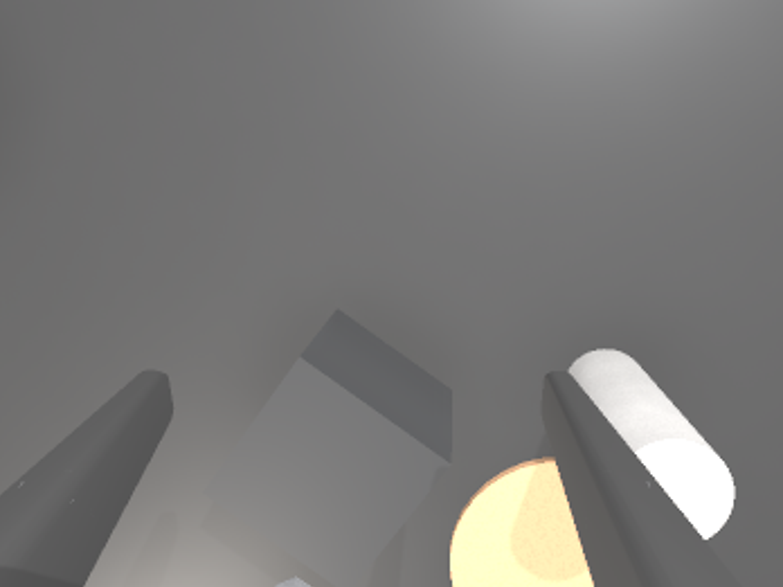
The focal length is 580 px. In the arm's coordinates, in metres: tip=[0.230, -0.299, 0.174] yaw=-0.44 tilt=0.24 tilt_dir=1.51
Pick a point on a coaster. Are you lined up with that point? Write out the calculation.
Coaster: pixel (527, 570)
Where the gripper would land: (408, 271)
Gap right in the image: about 0.056 m
Gap up in the image: about -0.137 m
Image right, in the arm's axes = (cos(yaw), sin(yaw)) = (cos(-0.44), sin(-0.44)) = (0.905, -0.426)
Image up, in the arm's axes = (-sin(yaw), cos(yaw)) = (0.426, 0.905)
Move = gap right * image right + gap up * image up = 0.056 * (0.905, -0.426) + (-0.137) * (0.426, 0.905) = (-0.008, -0.148) m
New position = tip + move = (0.230, -0.299) + (-0.008, -0.148) = (0.222, -0.447) m
Length of the move = sqrt((-0.008)^2 + (-0.148)^2) = 0.148 m
Lined up (within 0.02 m)? 0.148 >= 0.02, so no
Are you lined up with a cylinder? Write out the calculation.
Cylinder: pixel (658, 437)
Where the gripper would land: (408, 271)
Gap right in the image: about 0.082 m
Gap up in the image: about -0.032 m
Image right, in the arm's axes = (cos(yaw), sin(yaw)) = (cos(-0.44), sin(-0.44)) = (0.905, -0.426)
Image up, in the arm's axes = (-sin(yaw), cos(yaw)) = (0.426, 0.905)
Move = gap right * image right + gap up * image up = 0.082 * (0.905, -0.426) + (-0.032) * (0.426, 0.905) = (0.061, -0.064) m
New position = tip + move = (0.230, -0.299) + (0.061, -0.064) = (0.291, -0.363) m
Length of the move = sqrt(0.061^2 + (-0.064)^2) = 0.088 m
Lined up (within 0.02 m)? 0.088 >= 0.02, so no
